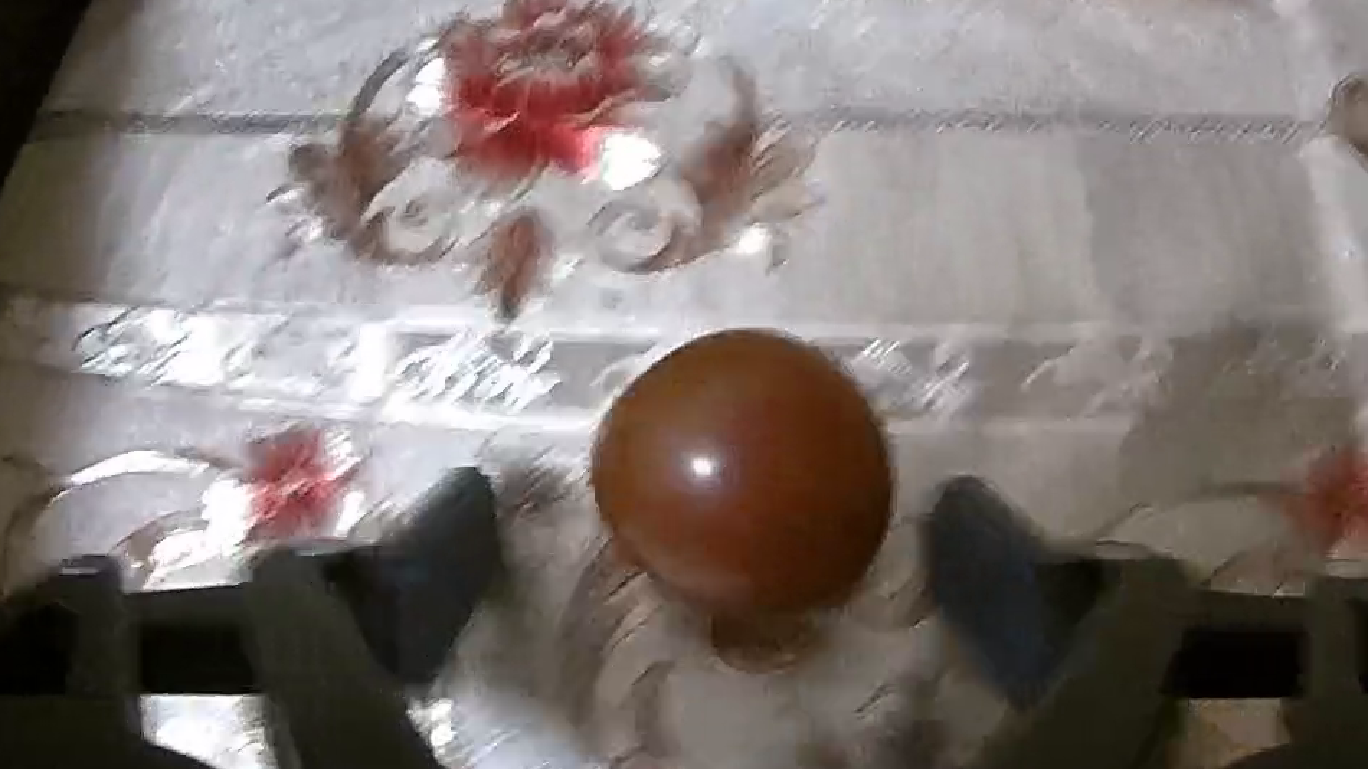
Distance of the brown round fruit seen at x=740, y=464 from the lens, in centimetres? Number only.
12.6
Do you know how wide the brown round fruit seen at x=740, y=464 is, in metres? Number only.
0.038
